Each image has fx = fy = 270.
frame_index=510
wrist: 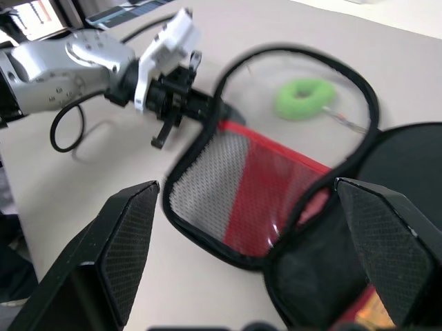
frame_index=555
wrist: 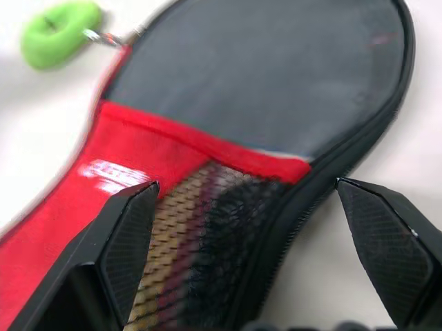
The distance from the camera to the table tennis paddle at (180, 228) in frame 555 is 10.8 cm.
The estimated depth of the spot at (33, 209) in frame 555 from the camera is 15.3 cm.
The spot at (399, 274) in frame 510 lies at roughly 6.9 cm from the camera.
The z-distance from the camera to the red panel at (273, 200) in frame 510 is 26.0 cm.
